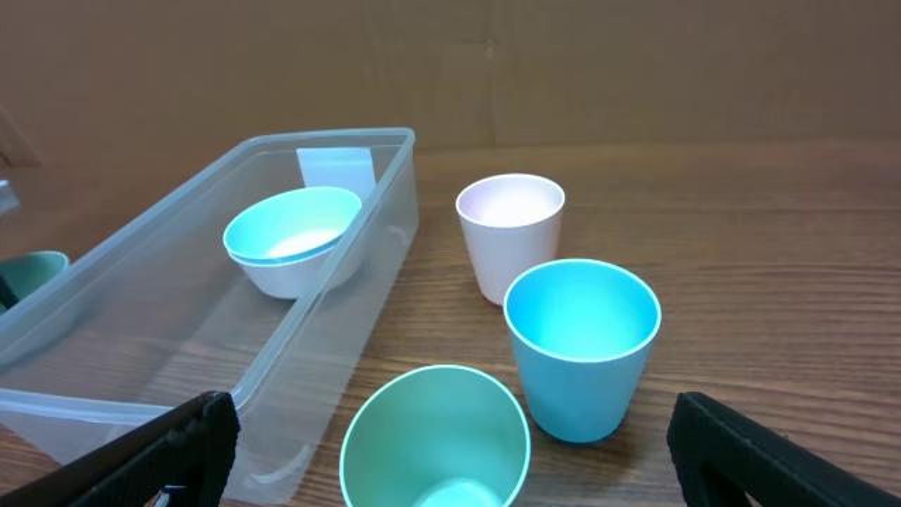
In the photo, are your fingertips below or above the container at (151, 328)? The fingertips appear below the container at (151, 328) in the photo.
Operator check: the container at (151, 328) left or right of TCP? Should be left.
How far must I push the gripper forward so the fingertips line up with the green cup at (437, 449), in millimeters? 96 mm or so.
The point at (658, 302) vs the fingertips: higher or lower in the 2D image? In the 2D image, the point at (658, 302) appears higher than the fingertips.
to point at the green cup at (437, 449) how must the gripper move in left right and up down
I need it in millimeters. Shift it 5 mm left and 115 mm down.
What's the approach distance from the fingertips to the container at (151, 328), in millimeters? The container at (151, 328) is 219 mm ahead.
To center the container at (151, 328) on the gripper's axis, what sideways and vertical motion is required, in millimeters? It's 228 mm left and 128 mm down in the gripper's frame.
